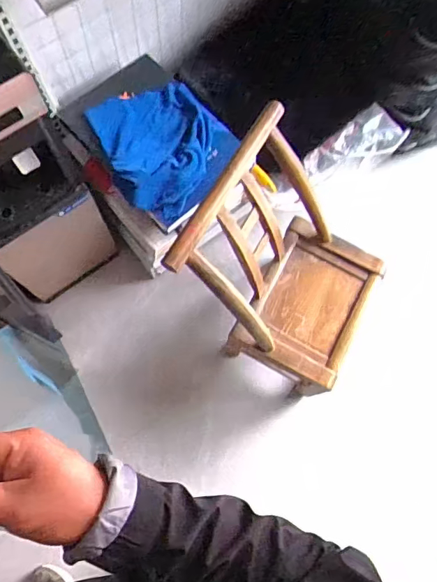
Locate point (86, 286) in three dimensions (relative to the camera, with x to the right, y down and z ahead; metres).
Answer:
(-0.443, -0.015, 1.565)

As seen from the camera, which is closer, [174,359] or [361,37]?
[361,37]

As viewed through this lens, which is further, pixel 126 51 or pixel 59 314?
pixel 59 314

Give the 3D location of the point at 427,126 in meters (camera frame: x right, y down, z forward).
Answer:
(0.675, -0.531, 1.502)

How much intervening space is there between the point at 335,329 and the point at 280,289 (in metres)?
0.178

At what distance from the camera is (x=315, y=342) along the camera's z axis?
3.999 feet

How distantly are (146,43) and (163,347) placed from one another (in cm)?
89.6

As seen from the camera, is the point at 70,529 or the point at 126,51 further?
the point at 126,51

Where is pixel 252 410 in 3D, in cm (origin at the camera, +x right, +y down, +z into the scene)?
(10.4, 36.7, 142.7)

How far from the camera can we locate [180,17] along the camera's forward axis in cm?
127.3

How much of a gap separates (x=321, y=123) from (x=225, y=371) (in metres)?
0.796

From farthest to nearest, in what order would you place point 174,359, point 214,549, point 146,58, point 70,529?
1. point 174,359
2. point 146,58
3. point 214,549
4. point 70,529

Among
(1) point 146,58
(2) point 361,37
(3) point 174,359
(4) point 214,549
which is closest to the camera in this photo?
(4) point 214,549

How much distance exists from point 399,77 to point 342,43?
0.201 m

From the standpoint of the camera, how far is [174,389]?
4.884ft

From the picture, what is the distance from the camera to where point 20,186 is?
42.51 inches

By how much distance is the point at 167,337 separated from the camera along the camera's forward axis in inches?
59.65

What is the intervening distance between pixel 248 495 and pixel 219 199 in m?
0.848

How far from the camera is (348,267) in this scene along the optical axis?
48.67 inches

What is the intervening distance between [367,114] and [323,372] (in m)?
0.822

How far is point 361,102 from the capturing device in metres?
1.331

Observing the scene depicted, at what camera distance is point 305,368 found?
119.3 cm

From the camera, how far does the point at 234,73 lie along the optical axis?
51.55 inches
